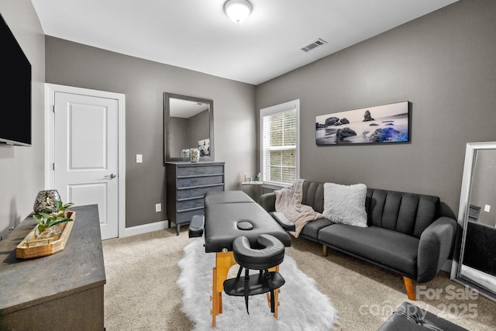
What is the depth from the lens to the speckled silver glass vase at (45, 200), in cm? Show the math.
Edges: (34, 201), (61, 201)
True size parallel to the image plane ≈ 20.6 cm
Size in the image = 61 - 34 = 27 px
Focal length ≈ 220 px
Distance = focal length × true size / size in the image = 220 × 20.6 / 27 = 167.9 cm
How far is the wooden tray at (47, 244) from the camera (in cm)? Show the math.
Edges: (15, 254), (73, 226)
True size parallel to the image plane ≈ 31.5 cm
Size in the image = √((73 - 15)² + (254 - 226)²) = 64 px
Distance = focal length × true size / size in the image = 220 × 31.5 / 64 = 108.3 cm
